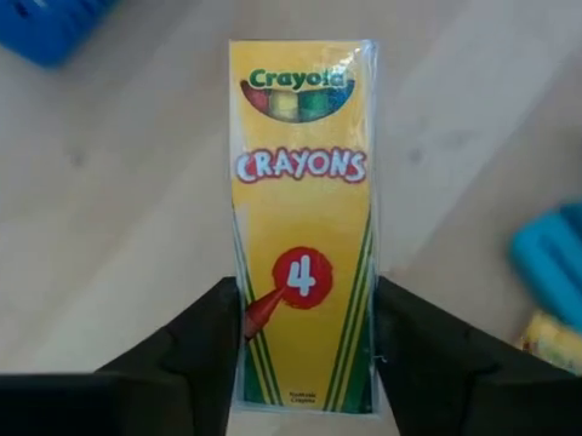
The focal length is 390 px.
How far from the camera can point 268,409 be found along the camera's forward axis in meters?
0.101

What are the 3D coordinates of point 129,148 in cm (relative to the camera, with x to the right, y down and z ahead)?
(-7.0, -3.0, 16.5)

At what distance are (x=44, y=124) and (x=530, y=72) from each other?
0.699 ft

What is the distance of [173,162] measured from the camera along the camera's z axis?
0.165m

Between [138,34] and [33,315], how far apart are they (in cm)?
13.1

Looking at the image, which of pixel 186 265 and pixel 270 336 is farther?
pixel 186 265

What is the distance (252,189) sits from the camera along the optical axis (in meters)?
0.103

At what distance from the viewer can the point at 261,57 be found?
10.4cm

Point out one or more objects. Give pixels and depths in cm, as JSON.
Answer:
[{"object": "crayon packet", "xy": [304, 218], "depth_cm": 10.2}]

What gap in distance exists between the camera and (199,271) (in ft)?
0.520

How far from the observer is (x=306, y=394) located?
100mm

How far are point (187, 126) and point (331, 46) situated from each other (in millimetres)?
84

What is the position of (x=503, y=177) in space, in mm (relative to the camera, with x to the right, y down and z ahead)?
(88, -17, 168)

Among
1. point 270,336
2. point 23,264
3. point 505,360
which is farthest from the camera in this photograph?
point 23,264

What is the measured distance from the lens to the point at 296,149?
4.04 inches

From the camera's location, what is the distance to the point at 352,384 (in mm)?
99
